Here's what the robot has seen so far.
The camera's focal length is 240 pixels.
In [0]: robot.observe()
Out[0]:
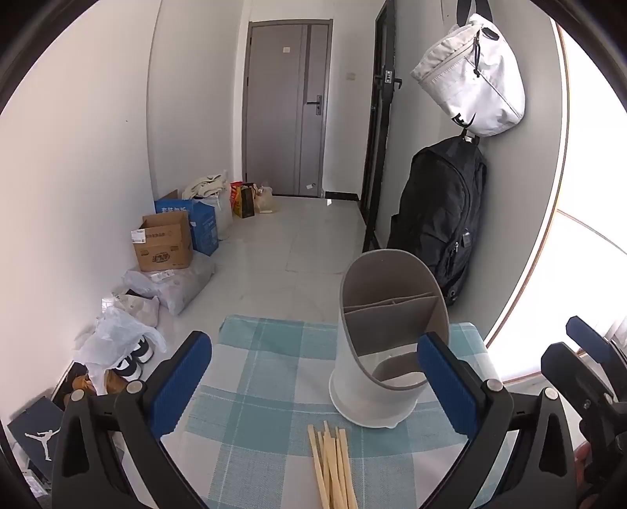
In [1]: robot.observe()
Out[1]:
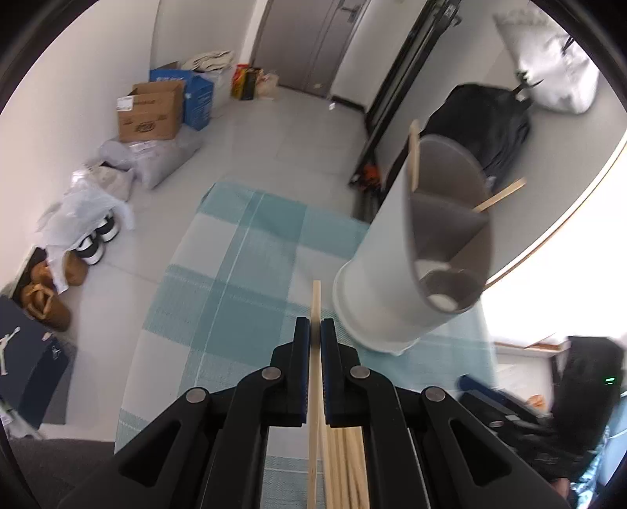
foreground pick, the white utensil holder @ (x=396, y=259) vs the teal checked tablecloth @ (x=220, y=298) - the white utensil holder
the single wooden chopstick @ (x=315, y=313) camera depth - 13 centimeters
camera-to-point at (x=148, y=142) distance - 71 centimeters
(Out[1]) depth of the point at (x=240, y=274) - 23 centimeters
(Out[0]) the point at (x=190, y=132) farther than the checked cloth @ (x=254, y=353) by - 99 centimeters
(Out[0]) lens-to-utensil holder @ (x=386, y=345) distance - 24 centimeters
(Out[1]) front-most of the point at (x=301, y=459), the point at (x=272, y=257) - the point at (x=301, y=459)
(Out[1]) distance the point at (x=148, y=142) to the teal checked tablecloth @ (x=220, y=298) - 93 centimeters
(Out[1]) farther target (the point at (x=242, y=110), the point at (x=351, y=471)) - the point at (x=242, y=110)
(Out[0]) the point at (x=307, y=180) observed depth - 242 centimeters
